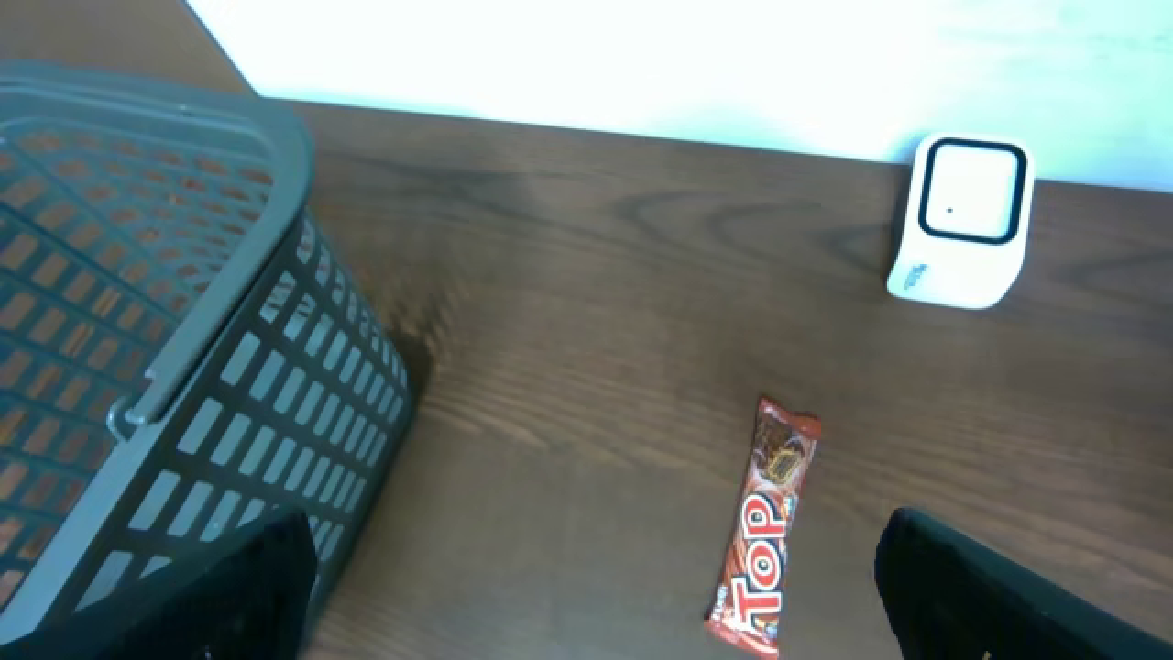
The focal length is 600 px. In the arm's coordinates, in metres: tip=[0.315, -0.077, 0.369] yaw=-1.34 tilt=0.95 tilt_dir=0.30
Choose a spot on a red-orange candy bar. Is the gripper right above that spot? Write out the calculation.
Red-orange candy bar: at (743, 616)
Where the gripper would land: (638, 624)
Gap right in the picture ≈ 0.073 m
Gap up in the picture ≈ 0.004 m
Picture right, in the arm's axes = (cos(yaw), sin(yaw)) = (cos(-1.34), sin(-1.34)) = (0.229, -0.973)
Picture up, in the arm's axes = (-sin(yaw), cos(yaw)) = (0.973, 0.229)
Move = gap right * picture right + gap up * picture up = 0.073 * (0.229, -0.973) + 0.004 * (0.973, 0.229) = (0.021, -0.070) m
Target = tip + move = (0.315, -0.077) + (0.021, -0.070) = (0.336, -0.147) m
Length of the move = sqrt(0.021^2 + (-0.070)^2) = 0.073 m
Lined up (within 0.02 m)? 0.073 >= 0.02, so no
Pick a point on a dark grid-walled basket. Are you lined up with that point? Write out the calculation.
Dark grid-walled basket: at (206, 400)
Where the gripper would land: (638, 624)
Gap right in the picture ≈ -0.193 m
Gap up in the picture ≈ 0.085 m
Picture right, in the arm's axes = (cos(yaw), sin(yaw)) = (cos(-1.34), sin(-1.34)) = (0.229, -0.973)
Picture up, in the arm's axes = (-sin(yaw), cos(yaw)) = (0.973, 0.229)
Move = gap right * picture right + gap up * picture up = -0.193 * (0.229, -0.973) + 0.085 * (0.973, 0.229) = (0.039, 0.207) m
Target = tip + move = (0.315, -0.077) + (0.039, 0.207) = (0.354, 0.130) m
Length of the move = sqrt(0.039^2 + 0.207^2) = 0.211 m
Lined up (within 0.02 m)? 0.211 >= 0.02, so no
